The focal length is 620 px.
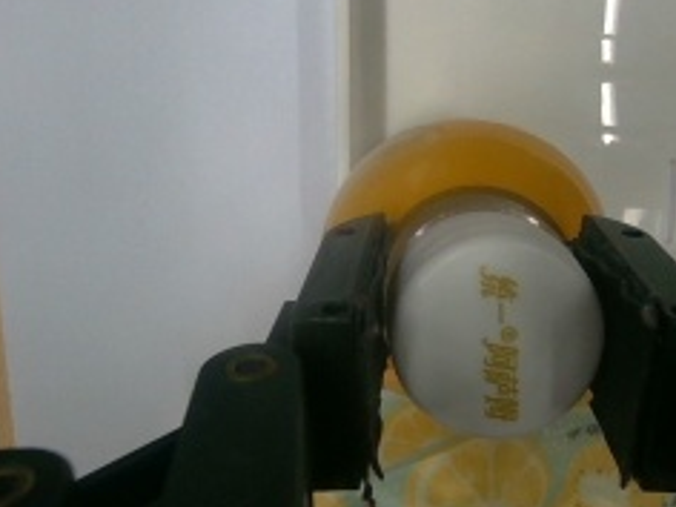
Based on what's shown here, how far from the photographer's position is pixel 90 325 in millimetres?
270

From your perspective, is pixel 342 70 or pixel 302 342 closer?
pixel 302 342

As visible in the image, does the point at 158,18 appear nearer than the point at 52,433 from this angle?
Yes

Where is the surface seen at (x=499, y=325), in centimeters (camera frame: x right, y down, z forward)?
(2.3, 1.0, 8.7)

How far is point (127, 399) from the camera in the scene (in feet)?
0.90

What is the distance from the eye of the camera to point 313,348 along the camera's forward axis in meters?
0.08

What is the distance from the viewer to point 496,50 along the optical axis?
0.773 ft

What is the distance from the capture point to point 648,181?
0.788 feet

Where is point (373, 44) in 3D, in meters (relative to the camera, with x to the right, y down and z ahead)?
(0.014, -0.081, 0.240)

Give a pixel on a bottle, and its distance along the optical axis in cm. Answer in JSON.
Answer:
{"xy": [488, 285], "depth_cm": 8.6}

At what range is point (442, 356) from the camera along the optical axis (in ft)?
0.29

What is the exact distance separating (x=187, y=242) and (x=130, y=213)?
0.03 meters

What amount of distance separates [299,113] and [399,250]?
6.28 inches

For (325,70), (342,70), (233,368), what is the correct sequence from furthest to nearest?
(325,70), (342,70), (233,368)

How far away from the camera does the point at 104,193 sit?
0.26 meters

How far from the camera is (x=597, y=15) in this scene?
0.23 meters

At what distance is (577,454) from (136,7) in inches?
8.98

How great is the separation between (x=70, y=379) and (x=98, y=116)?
0.359ft
